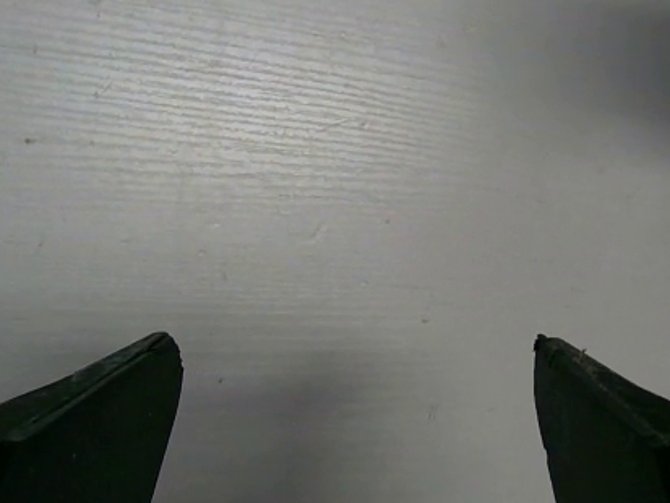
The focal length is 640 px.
Query: the depth at the spot at (x=500, y=75), in cm?
Result: 24.5 centimetres from the camera.
Query: How far back from the lens is the spot at (x=456, y=492), in cm?
Result: I'd estimate 25.0 centimetres.
Query: What is the depth value of the spot at (x=312, y=159), in cm?
Result: I'd estimate 23.1 centimetres.
Query: Which is closer to where the photo was taken from, the spot at (x=276, y=103) or the spot at (x=592, y=450)?
Result: The nearer one is the spot at (x=592, y=450).
Query: What's the camera depth reading for the spot at (x=524, y=455), in cm?
Result: It's 25.6 centimetres away.
Query: Estimate depth: the spot at (x=369, y=23). [cm]
Result: Approximately 23.2 centimetres.
